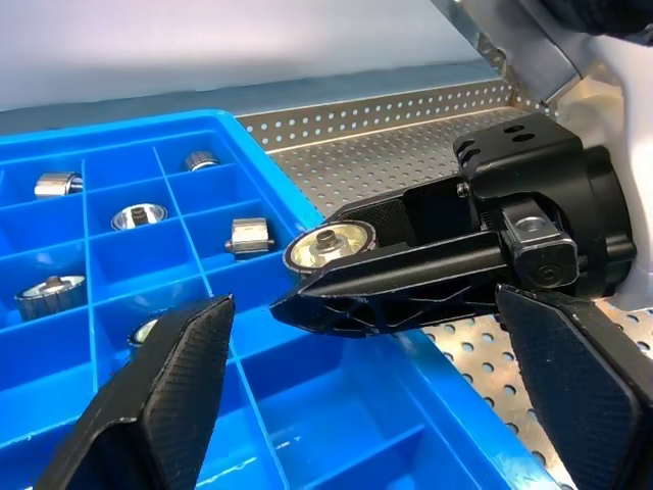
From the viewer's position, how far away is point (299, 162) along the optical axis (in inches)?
16.77

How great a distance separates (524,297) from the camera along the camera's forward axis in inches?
3.53

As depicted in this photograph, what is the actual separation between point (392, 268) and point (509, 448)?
63 millimetres

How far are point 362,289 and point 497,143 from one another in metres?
0.060

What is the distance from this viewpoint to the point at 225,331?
97mm

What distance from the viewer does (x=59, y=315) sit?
18.1cm

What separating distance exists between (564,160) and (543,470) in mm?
87

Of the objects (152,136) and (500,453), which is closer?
(500,453)

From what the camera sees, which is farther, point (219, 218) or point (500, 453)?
point (219, 218)

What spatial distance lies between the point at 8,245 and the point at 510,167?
0.281 metres

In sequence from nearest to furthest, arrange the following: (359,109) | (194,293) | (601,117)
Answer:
(601,117), (194,293), (359,109)

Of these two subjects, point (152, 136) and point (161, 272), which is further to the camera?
point (152, 136)

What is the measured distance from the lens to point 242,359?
0.163m

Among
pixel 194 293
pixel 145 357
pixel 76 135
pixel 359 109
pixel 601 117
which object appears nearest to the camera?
pixel 145 357

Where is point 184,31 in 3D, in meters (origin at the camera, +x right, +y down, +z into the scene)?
(-0.188, -0.287, 0.514)

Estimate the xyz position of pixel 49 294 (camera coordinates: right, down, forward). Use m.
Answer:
(-0.139, 0.022, 0.197)

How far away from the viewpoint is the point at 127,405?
61 mm

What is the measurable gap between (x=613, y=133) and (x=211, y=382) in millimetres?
117

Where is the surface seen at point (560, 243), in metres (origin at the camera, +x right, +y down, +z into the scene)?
(0.056, -0.002, 0.096)

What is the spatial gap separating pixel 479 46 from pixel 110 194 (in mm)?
233

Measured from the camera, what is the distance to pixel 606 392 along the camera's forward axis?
0.063 meters

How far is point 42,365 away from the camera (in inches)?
7.44

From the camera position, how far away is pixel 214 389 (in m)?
0.087
